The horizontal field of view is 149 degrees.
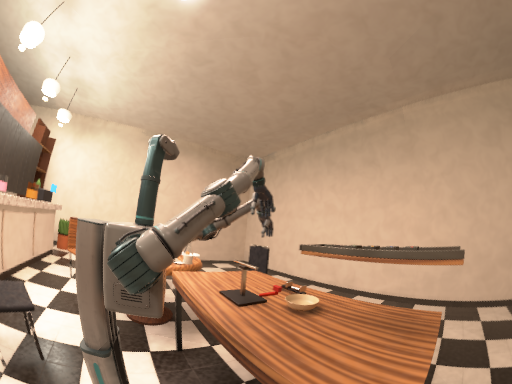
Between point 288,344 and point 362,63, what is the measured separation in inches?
148.42

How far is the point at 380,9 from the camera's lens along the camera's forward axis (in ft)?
4.63

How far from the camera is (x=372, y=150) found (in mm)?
3873

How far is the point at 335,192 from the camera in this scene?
4.57 m

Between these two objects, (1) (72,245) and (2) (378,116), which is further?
(2) (378,116)

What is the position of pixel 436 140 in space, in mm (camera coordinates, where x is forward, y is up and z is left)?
(2611, 1008, -3533)

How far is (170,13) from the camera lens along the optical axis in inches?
71.79

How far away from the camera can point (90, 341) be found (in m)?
0.32

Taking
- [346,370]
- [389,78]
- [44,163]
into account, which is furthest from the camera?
[44,163]

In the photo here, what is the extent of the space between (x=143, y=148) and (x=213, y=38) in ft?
14.46

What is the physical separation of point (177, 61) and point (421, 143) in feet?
16.34

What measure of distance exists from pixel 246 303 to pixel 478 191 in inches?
159.46

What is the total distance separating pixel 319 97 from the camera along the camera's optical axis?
12.109 ft

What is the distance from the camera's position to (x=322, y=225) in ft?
15.47

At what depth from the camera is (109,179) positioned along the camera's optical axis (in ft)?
15.75

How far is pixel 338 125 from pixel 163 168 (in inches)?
212.24

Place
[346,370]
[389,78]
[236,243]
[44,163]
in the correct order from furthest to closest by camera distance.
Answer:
1. [236,243]
2. [44,163]
3. [389,78]
4. [346,370]

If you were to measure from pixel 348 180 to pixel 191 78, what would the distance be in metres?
4.14

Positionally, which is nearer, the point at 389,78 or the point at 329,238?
the point at 389,78

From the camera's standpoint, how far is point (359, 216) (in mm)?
3920

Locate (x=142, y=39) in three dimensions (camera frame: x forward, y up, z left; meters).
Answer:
(2.218, 2.569, 1.912)

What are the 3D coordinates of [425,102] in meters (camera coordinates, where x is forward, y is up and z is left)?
(2.782, 1.908, -3.614)

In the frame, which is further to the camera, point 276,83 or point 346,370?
point 276,83
